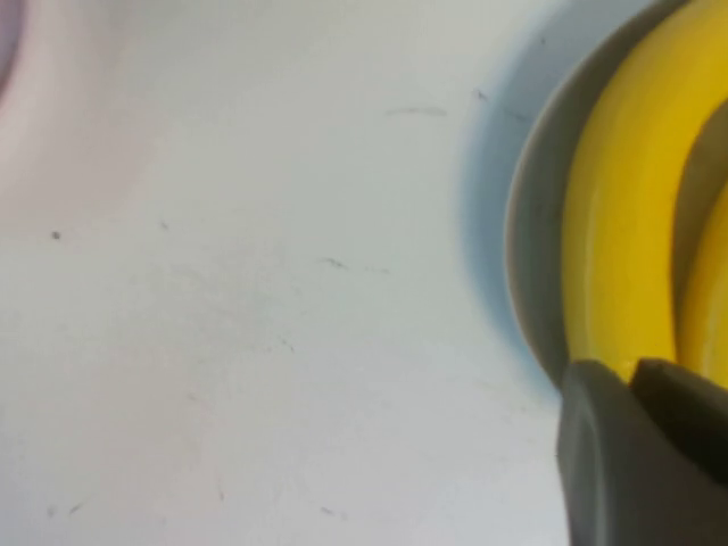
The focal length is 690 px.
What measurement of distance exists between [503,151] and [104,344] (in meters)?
0.191

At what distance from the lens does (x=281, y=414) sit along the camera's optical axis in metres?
0.306

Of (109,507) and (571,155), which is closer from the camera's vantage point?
(571,155)

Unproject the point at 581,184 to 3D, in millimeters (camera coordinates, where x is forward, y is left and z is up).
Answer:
(243, -77, 36)

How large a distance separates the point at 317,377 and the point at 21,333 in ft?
0.438

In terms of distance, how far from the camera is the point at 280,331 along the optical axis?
300mm

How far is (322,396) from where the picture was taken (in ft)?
0.994

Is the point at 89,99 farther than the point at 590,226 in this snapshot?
Yes

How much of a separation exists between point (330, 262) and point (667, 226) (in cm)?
13.0

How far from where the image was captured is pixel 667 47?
23.6 centimetres

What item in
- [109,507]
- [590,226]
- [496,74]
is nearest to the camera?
[590,226]

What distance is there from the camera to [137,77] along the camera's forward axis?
286mm

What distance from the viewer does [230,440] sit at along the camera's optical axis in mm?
310

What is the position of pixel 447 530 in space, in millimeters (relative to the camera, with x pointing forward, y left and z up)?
(305, -38, -107)

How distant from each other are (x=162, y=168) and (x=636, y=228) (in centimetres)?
18.8

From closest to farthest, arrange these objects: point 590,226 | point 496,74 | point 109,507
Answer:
point 590,226 → point 496,74 → point 109,507

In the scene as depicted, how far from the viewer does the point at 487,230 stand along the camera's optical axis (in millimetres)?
286

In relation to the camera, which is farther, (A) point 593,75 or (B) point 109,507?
(B) point 109,507

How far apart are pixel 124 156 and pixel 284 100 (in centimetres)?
7.2

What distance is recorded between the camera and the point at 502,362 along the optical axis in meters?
0.293

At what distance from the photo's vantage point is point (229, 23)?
0.279 m

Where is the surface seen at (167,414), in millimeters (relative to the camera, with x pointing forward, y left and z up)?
(311, 87, -57)

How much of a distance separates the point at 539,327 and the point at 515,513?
3.33 inches
